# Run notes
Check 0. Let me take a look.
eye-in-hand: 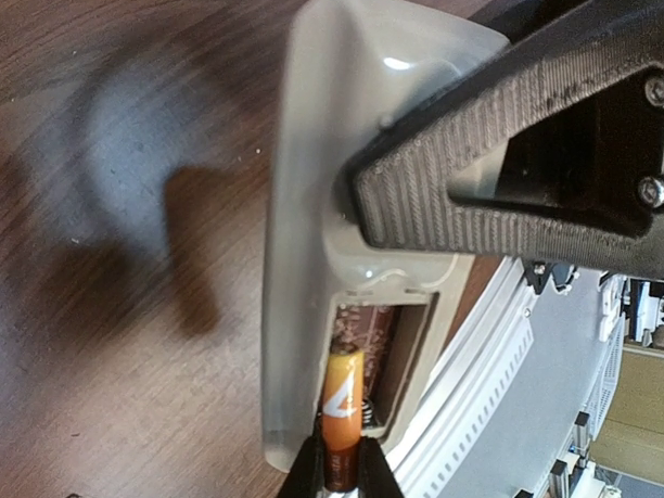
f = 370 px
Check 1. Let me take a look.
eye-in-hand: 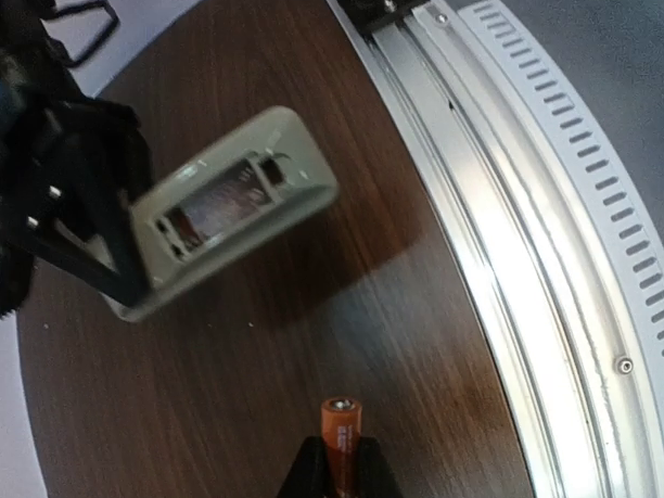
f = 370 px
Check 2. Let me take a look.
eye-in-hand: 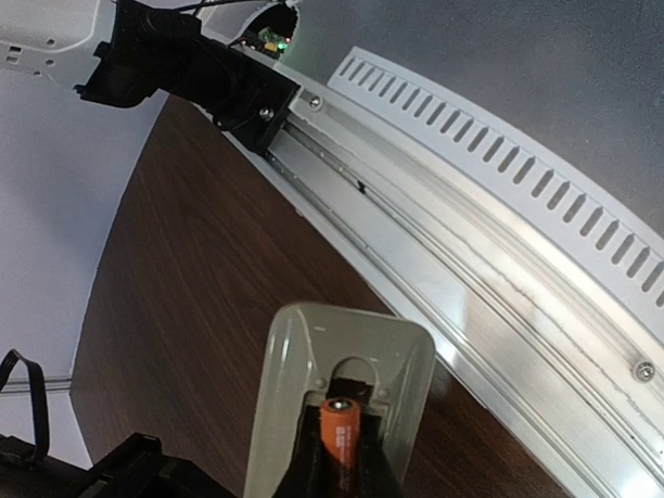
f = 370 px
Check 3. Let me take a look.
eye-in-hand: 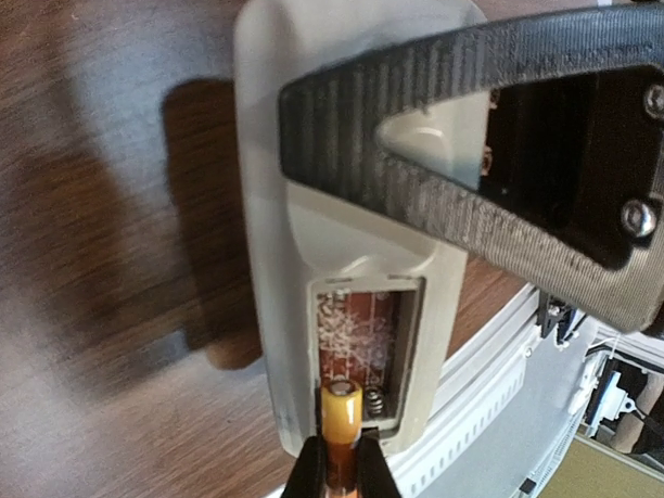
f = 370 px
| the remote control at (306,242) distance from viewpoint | 6.7 centimetres |
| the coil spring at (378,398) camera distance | 9.5 centimetres |
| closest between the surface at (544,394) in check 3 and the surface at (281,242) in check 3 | The surface at (281,242) in check 3 |
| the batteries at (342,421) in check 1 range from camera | 8.8 centimetres |
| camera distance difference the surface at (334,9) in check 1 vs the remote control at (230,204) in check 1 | 14.0 centimetres |
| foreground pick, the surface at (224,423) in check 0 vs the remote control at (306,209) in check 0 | The remote control at (306,209) in check 0 |
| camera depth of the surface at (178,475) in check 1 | 27.3 centimetres |
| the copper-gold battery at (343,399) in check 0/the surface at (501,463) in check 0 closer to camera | The copper-gold battery at (343,399) in check 0 |
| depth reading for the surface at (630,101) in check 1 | 17.6 centimetres |
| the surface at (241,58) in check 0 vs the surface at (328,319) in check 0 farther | The surface at (241,58) in check 0 |
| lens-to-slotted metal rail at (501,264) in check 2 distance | 18.0 centimetres |
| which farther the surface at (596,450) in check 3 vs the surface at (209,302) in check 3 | The surface at (596,450) in check 3 |
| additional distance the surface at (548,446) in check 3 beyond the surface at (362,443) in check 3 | 46.5 centimetres |
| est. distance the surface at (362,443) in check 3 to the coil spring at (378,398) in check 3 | 1.5 centimetres |
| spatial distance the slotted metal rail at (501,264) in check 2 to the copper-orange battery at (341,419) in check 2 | 13.8 centimetres |
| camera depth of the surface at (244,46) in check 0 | 16.0 centimetres |
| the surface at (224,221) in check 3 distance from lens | 11.7 centimetres |
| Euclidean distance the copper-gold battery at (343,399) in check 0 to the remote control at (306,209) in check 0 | 4.8 centimetres |
